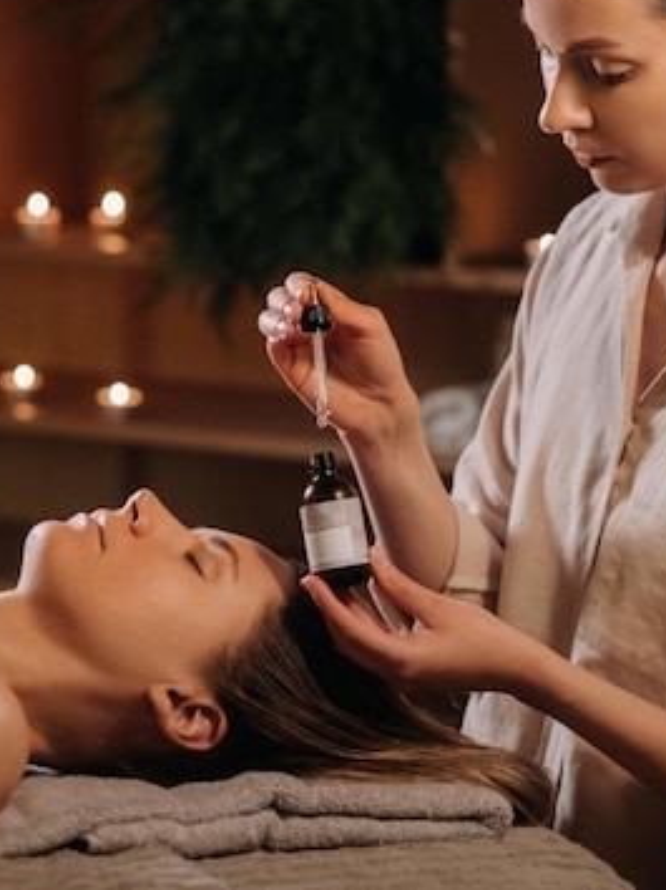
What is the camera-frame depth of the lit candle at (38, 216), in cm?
382.8
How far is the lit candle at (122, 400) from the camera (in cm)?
380.1
